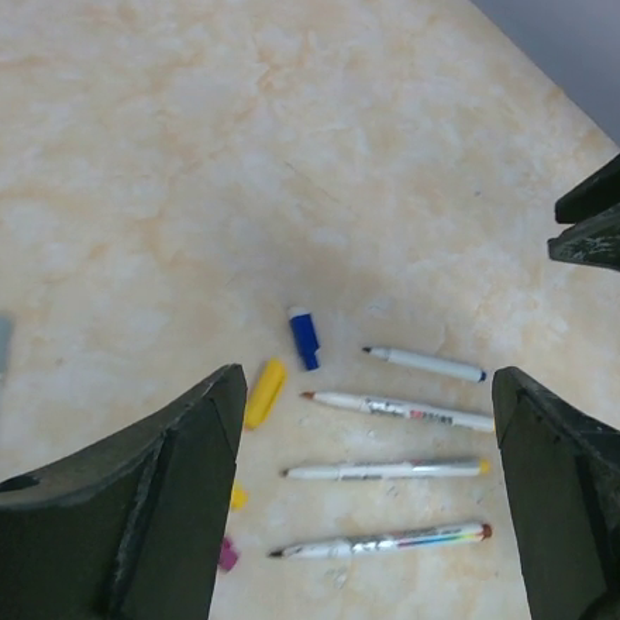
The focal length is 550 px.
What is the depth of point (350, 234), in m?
0.382
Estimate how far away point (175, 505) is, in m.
0.096
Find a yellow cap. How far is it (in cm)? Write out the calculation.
Pixel: (271, 381)
Opposite edges: (248, 427), (280, 361)
Apparent size = √((280 - 248)² + (427 - 361)²) = 73 px
True size ≈ 4.1 cm
Distance = focal length × true size / apparent size = 550 × 4.1 / 73 = 30.9 cm
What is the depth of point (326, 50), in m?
0.431
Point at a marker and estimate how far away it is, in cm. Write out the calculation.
Pixel: (471, 531)
Opposite edges: (269, 555), (491, 530)
Apparent size = √((491 - 269)² + (555 - 530)²) = 223 px
True size ≈ 13.4 cm
Distance = focal length × true size / apparent size = 550 × 13.4 / 223 = 33.0 cm
